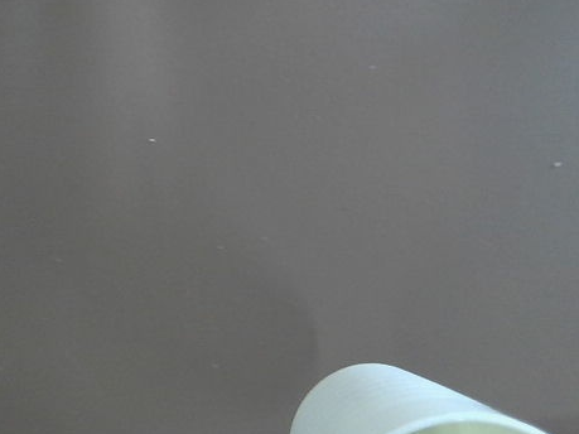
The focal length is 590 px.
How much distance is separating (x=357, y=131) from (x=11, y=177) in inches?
6.68

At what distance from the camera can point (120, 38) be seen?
292 mm

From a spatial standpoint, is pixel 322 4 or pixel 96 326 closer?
pixel 96 326

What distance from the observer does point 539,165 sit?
305 mm

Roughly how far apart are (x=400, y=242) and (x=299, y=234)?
50mm

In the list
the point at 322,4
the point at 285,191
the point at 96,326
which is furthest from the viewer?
the point at 322,4

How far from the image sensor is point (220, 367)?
0.27m

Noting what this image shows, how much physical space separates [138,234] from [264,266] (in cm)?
6.2

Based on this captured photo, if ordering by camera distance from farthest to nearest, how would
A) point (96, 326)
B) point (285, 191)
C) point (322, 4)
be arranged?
1. point (322, 4)
2. point (285, 191)
3. point (96, 326)

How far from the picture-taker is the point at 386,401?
0.736ft

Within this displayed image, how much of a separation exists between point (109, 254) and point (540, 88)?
235 millimetres

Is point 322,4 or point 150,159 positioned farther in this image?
point 322,4

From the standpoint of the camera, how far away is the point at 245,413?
0.871ft

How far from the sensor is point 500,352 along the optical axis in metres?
0.28

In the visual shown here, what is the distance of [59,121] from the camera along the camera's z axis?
0.28 meters

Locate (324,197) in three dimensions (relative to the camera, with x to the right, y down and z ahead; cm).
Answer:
(1.7, -1.0, 28.9)

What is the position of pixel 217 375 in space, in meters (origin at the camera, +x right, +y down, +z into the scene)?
(-0.033, 0.073, 0.267)

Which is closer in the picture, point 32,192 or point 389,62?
point 32,192

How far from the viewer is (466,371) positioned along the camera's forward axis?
0.922ft

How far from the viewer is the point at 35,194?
0.27 m

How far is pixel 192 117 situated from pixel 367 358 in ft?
0.47

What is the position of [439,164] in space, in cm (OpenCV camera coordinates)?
(7.5, -2.6, 29.9)
